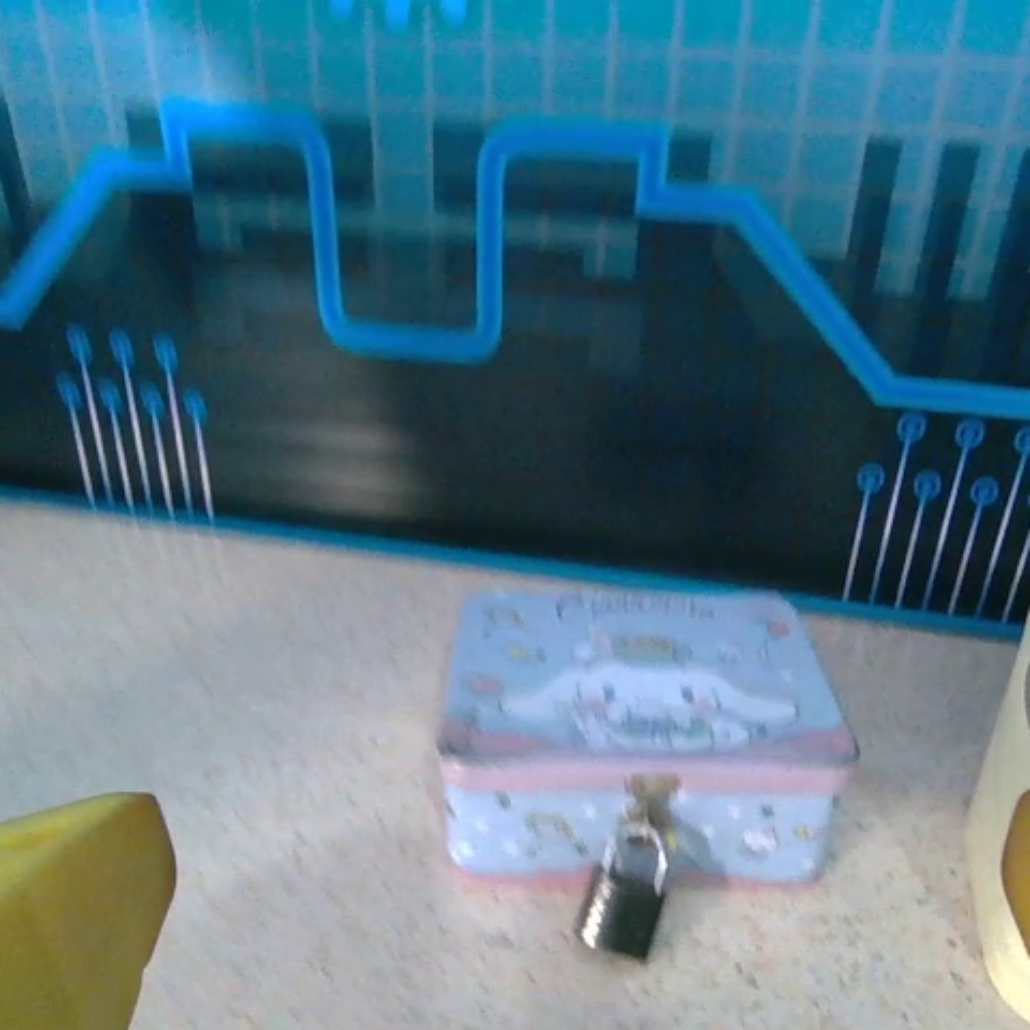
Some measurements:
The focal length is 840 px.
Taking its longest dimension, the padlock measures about 2 in.
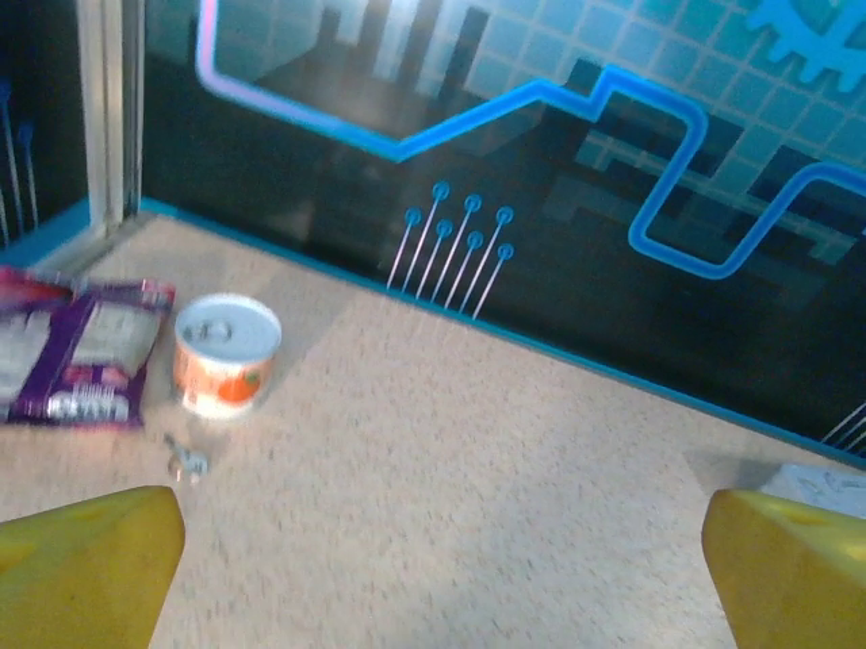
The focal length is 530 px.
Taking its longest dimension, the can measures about 4 in.
